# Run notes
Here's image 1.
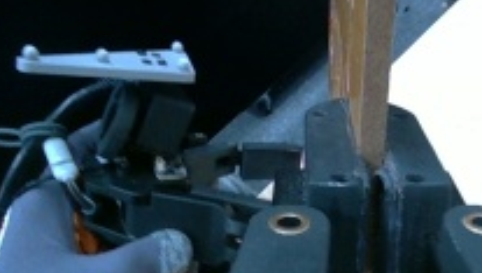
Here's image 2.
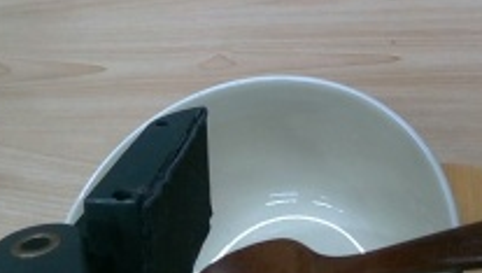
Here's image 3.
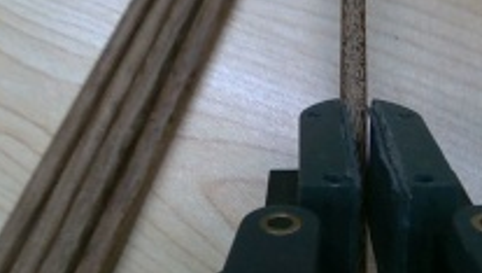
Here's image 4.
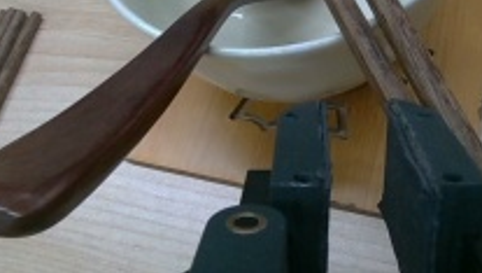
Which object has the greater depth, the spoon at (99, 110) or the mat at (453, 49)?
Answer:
the mat
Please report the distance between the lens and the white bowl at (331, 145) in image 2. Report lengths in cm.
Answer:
18.4 cm
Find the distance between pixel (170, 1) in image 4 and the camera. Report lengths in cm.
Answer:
19.2 cm
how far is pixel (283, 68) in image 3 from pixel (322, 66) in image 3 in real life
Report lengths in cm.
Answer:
1.1 cm
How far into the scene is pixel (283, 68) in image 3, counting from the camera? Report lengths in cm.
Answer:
13.4 cm
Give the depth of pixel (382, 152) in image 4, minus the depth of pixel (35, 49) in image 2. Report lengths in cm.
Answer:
-17.3 cm
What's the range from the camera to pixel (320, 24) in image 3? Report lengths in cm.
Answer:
13.5 cm
